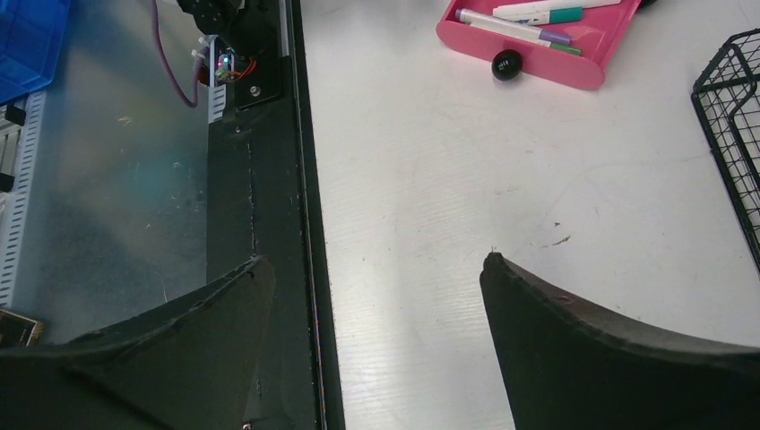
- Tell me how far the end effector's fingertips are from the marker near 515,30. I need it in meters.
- 0.354 m away.
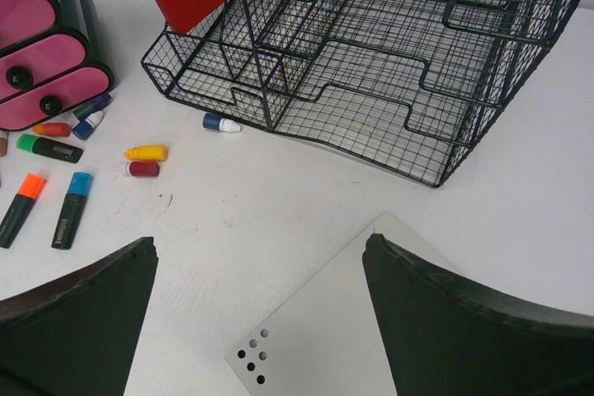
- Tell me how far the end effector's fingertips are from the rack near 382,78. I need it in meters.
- 0.413 m away.
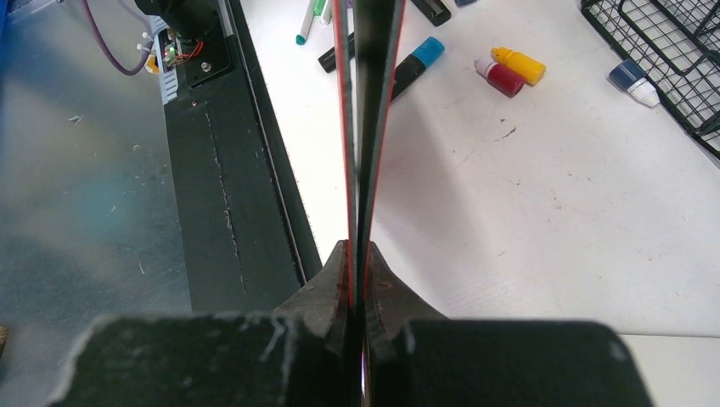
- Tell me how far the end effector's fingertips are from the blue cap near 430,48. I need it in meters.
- 0.345 m away.
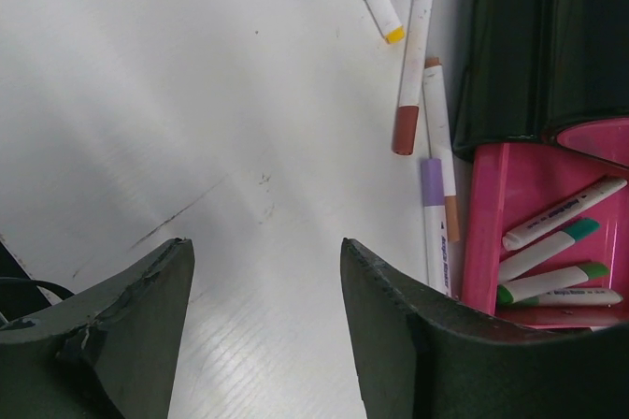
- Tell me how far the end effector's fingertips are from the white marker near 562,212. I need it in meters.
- 0.251 m away.
